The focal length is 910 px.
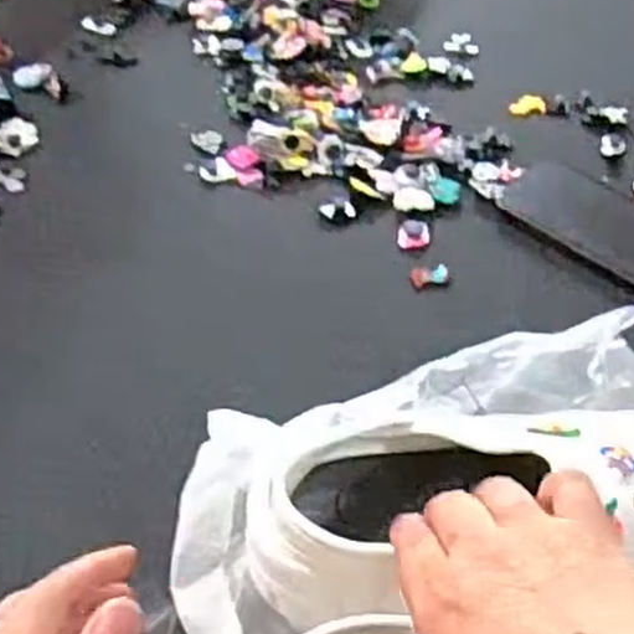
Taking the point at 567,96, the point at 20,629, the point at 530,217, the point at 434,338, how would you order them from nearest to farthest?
the point at 20,629, the point at 434,338, the point at 530,217, the point at 567,96

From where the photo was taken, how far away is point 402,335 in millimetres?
605

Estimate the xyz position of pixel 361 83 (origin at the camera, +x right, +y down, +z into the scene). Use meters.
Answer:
(0.042, -0.196, 0.805)

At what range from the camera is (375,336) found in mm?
607

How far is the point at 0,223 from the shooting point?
675 mm

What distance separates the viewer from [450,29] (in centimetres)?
88.3

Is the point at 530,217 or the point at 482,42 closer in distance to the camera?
the point at 530,217

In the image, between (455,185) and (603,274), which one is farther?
(455,185)

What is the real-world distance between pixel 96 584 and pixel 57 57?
604mm

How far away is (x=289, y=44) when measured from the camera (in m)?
0.831

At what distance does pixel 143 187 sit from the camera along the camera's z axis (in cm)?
70.3

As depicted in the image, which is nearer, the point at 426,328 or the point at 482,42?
the point at 426,328

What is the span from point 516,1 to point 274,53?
0.911ft

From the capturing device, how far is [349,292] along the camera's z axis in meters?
0.631

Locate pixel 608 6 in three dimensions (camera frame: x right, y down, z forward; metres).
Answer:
(0.300, -0.315, 0.941)

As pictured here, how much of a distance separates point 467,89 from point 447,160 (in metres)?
0.119

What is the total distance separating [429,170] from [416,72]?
0.156 m

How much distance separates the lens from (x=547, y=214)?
0.670 meters

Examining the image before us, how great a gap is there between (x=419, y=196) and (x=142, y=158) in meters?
0.213

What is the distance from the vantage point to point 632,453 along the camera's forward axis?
0.405 m

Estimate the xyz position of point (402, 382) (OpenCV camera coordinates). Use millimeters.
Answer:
(52, 39, 538)

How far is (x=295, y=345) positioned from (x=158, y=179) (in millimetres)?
187

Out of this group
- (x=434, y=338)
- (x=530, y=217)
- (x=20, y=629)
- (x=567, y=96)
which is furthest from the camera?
(x=567, y=96)
